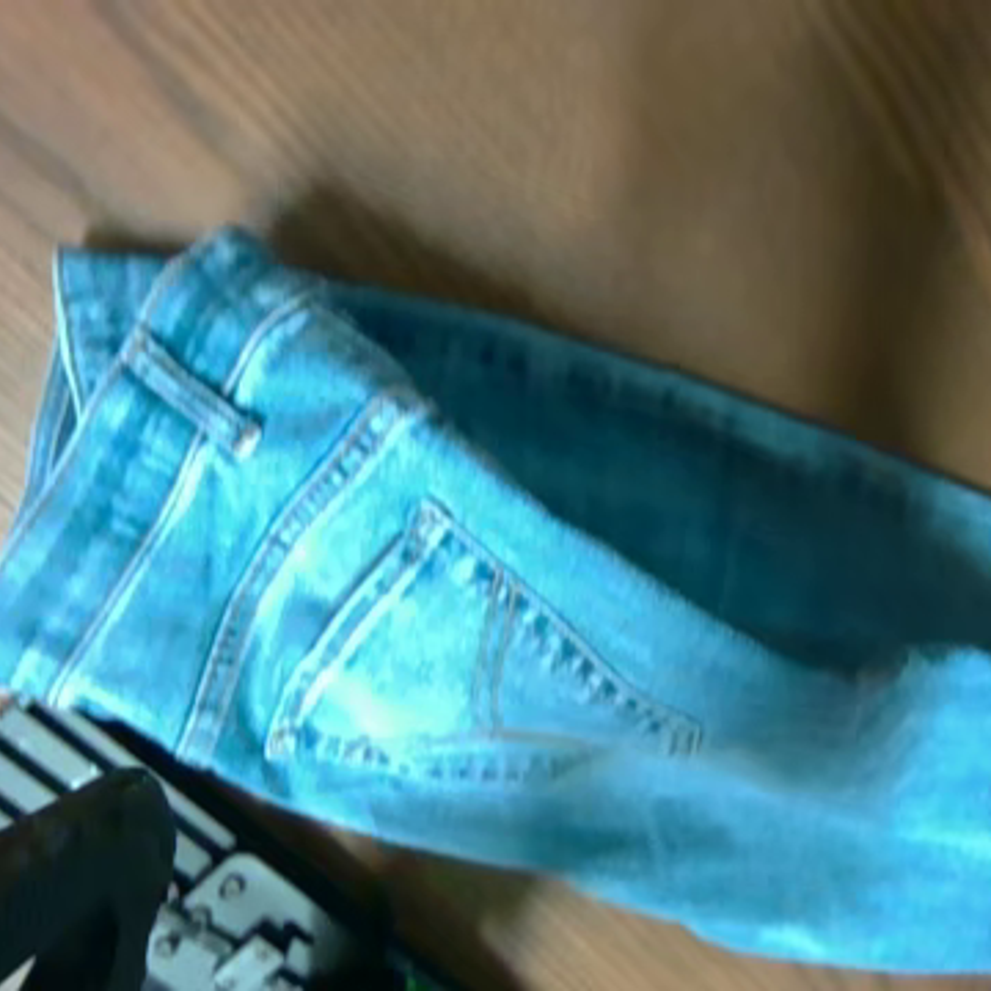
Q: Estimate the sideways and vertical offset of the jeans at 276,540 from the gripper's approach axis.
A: Move 4.1in left and 2.8in down.
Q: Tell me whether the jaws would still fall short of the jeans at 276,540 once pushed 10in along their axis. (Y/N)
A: N
